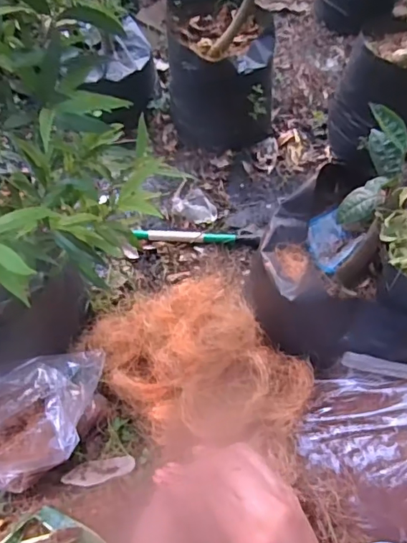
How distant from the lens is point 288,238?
841mm

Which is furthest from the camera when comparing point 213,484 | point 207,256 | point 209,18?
point 209,18

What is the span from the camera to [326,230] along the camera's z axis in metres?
0.891

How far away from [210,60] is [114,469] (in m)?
0.878

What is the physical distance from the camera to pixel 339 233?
2.970 feet

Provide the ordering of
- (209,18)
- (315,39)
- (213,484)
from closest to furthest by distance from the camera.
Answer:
(213,484)
(209,18)
(315,39)

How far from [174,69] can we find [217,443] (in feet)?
2.951

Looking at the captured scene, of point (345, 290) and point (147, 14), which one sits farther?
point (147, 14)

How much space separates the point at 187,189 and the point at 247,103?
0.247 metres

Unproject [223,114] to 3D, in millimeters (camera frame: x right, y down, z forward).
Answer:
(48, -379, 1269)

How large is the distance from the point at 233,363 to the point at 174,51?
2.595 ft

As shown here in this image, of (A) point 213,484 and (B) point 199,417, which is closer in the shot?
(A) point 213,484

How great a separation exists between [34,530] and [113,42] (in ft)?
3.630

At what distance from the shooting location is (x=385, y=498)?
0.739 metres

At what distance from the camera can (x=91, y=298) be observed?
102.1cm

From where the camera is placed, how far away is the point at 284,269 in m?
0.804

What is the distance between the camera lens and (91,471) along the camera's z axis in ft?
2.740

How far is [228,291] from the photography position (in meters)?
1.082

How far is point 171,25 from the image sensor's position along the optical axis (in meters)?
1.267

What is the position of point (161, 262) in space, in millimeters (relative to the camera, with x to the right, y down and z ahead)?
(-92, -18, 1122)

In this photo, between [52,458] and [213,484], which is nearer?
[213,484]

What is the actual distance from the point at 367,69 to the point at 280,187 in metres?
0.317

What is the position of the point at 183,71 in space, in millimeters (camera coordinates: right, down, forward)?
(-47, -460, 1216)
